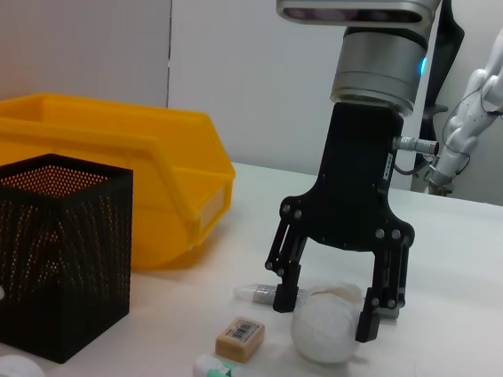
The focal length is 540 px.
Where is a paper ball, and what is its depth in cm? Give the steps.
Location: (324, 332)
Endpoints: (292, 318), (356, 326)
Size in pixels = √((356 - 292)² + (326 - 318)²) = 64 px
Actual size ≈ 4.2 cm
Distance = focal length × actual size / size in pixels = 540 × 4.2 / 64 = 35.4 cm
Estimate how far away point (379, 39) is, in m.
0.325
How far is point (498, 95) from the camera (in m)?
1.896
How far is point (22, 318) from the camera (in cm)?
34.1
